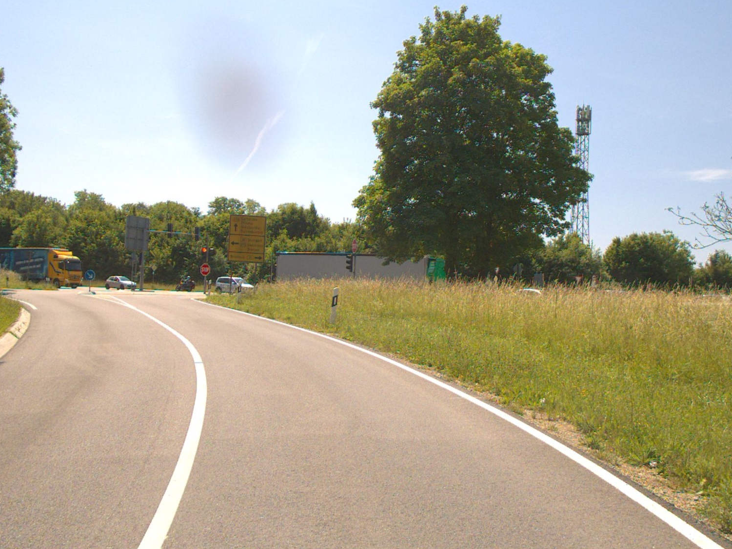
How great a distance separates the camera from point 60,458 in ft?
21.4

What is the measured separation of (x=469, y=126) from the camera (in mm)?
38689

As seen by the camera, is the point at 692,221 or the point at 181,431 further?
the point at 692,221

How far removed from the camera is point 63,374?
11.3 meters

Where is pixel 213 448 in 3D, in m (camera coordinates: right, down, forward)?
(-1.31, 1.43, 6.79)

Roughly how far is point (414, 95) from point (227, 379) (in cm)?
3056

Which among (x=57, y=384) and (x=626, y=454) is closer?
(x=626, y=454)

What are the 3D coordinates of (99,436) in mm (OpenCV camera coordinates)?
(-2432, 1409, 7239)

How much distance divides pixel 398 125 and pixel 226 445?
3820 cm

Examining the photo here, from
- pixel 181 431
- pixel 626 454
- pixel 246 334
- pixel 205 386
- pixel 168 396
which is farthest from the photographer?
pixel 246 334

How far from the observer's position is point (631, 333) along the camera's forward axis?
42.8 feet

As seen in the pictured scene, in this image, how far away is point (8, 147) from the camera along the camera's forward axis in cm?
4289

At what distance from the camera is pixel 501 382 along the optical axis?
10484mm

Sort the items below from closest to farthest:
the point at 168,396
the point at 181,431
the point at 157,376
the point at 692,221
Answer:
the point at 181,431
the point at 168,396
the point at 157,376
the point at 692,221

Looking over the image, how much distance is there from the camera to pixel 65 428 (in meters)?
7.68

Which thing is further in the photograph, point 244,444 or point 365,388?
point 365,388

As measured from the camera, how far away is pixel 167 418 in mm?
8204

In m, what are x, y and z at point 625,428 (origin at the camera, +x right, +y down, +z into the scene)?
(2.40, 1.36, 7.26)

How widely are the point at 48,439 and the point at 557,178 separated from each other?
36.7 m

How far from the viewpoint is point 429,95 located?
125 feet

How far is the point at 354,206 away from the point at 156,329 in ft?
76.7

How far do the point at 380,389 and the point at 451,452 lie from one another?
129 inches

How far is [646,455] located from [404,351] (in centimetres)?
817
